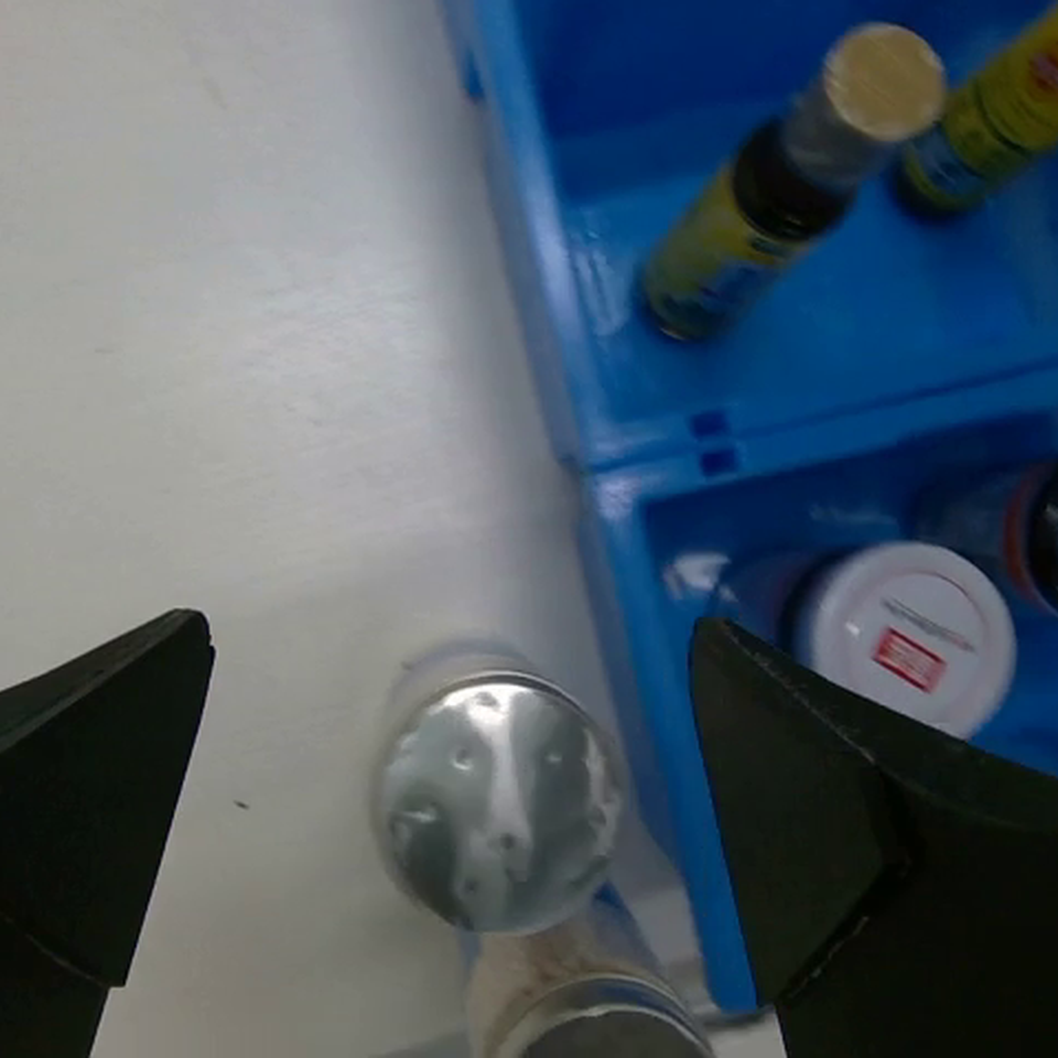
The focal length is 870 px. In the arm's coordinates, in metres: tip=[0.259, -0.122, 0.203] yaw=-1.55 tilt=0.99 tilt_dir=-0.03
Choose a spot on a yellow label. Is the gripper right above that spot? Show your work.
Yellow label: at (1037, 93)
Going straight down, the gripper lands at: (426, 629)
Error right in the image: about 0.194 m
Error up in the image: about 0.173 m
Image right, in the arm's axes = (cos(yaw), sin(yaw)) = (cos(-1.55), sin(-1.55)) = (0.021, -1.000)
Image up, in the arm's axes = (-sin(yaw), cos(yaw)) = (1.000, 0.021)
Move = error right * image right + error up * image up = 0.194 * (0.021, -1.000) + 0.173 * (1.000, 0.021) = (0.177, -0.190) m
New position = tip + move = (0.259, -0.122) + (0.177, -0.190) = (0.436, -0.312) m
Length of the move = sqrt(0.177^2 + (-0.190)^2) = 0.260 m
Lined up (within 0.02 m)? 0.260 >= 0.02, so no
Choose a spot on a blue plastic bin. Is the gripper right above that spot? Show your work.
Blue plastic bin: at (616, 100)
Going straight down, the gripper lands at: (426, 629)
Error right in the image: about 0.067 m
Error up in the image: about 0.195 m
Image right, in the arm's axes = (cos(yaw), sin(yaw)) = (cos(-1.55), sin(-1.55)) = (0.021, -1.000)
Image up, in the arm's axes = (-sin(yaw), cos(yaw)) = (1.000, 0.021)
Move = error right * image right + error up * image up = 0.067 * (0.021, -1.000) + 0.195 * (1.000, 0.021) = (0.196, -0.063) m
New position = tip + move = (0.259, -0.122) + (0.196, -0.063) = (0.455, -0.185) m
Length of the move = sqrt(0.196^2 + (-0.063)^2) = 0.206 m
Lined up (within 0.02 m)? 0.206 >= 0.02, so no
